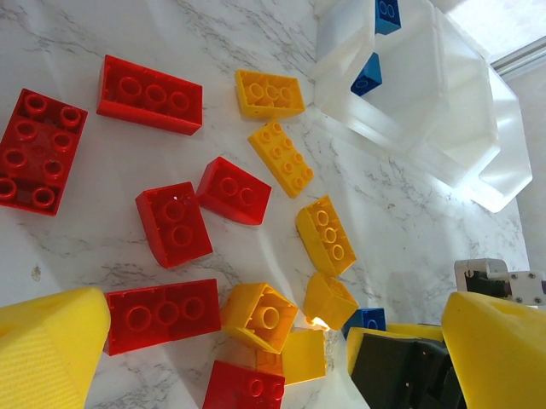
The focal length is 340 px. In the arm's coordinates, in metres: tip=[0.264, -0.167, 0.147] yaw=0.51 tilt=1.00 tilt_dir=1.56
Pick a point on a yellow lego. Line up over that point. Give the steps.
Yellow lego: pixel (258, 317)
Where the gripper would land: (145, 305)
Offset right in the picture ≈ 0.063 m
Offset up in the picture ≈ -0.006 m
Picture right, in the arm's axes = (cos(yaw), sin(yaw)) = (cos(0.51), sin(0.51)) = (0.873, 0.488)
Picture up, in the arm's axes = (-sin(yaw), cos(yaw)) = (-0.488, 0.873)
Move = offset right × picture right + offset up × picture up = 0.063 × (0.873, 0.488) + (-0.006) × (-0.488, 0.873) = (0.058, 0.026) m
Target = tip + move = (0.264, -0.167) + (0.058, 0.026) = (0.322, -0.141) m
Length of the move = √(0.058² + 0.026²) = 0.064 m
Already lined up (within 0.02 m)? 0.064 ≥ 0.02, so no
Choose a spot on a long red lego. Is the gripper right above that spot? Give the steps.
Long red lego: pixel (137, 94)
Where the gripper would land: (145, 305)
Offset right in the picture ≈ -0.021 m
Offset up in the picture ≈ 0.125 m
Picture right, in the arm's axes = (cos(yaw), sin(yaw)) = (cos(0.51), sin(0.51)) = (0.873, 0.488)
Picture up, in the arm's axes = (-sin(yaw), cos(yaw)) = (-0.488, 0.873)
Move = offset right × picture right + offset up × picture up = -0.021 × (0.873, 0.488) + 0.125 × (-0.488, 0.873) = (-0.079, 0.099) m
Target = tip + move = (0.264, -0.167) + (-0.079, 0.099) = (0.185, -0.068) m
Length of the move = √((-0.079)² + 0.099²) = 0.127 m
Lined up (within 0.02 m)? 0.127 ≥ 0.02, so no
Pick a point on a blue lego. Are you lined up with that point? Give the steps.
Blue lego: pixel (370, 319)
Where the gripper would land: (145, 305)
Offset right in the picture ≈ 0.190 m
Offset up in the picture ≈ -0.008 m
Picture right, in the arm's axes = (cos(yaw), sin(yaw)) = (cos(0.51), sin(0.51)) = (0.873, 0.488)
Picture up, in the arm's axes = (-sin(yaw), cos(yaw)) = (-0.488, 0.873)
Move = offset right × picture right + offset up × picture up = 0.190 × (0.873, 0.488) + (-0.008) × (-0.488, 0.873) = (0.170, 0.086) m
Target = tip + move = (0.264, -0.167) + (0.170, 0.086) = (0.434, -0.081) m
Length of the move = √(0.170² + 0.086²) = 0.191 m
Lined up (within 0.02 m)? 0.191 ≥ 0.02, so no
